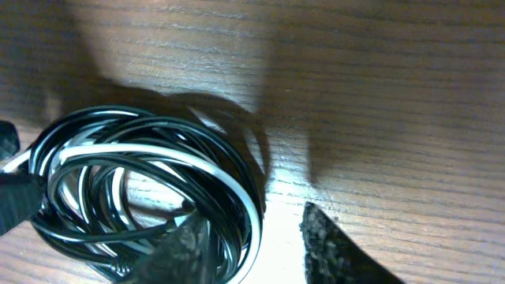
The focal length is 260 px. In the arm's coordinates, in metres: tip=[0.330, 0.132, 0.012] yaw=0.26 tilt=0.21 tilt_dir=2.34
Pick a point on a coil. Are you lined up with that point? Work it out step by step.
Coil: at (142, 158)
Where the gripper would land: (251, 226)
Gap right in the image ≈ -0.040 m
Gap up in the image ≈ 0.027 m
Image right, in the arm's axes = (cos(yaw), sin(yaw)) = (cos(0.26), sin(0.26)) = (0.966, 0.257)
Image up, in the arm's axes = (-sin(yaw), cos(yaw)) = (-0.257, 0.966)
Move = gap right × image right + gap up × image up = -0.040 × (0.966, 0.257) + 0.027 × (-0.257, 0.966) = (-0.046, 0.016) m
Goal = tip + move = (0.330, 0.132) + (-0.046, 0.016) = (0.284, 0.148) m
Length of the move = √((-0.046)² + 0.016²) = 0.049 m
Lined up (within 0.02 m)? 0.049 ≥ 0.02, so no
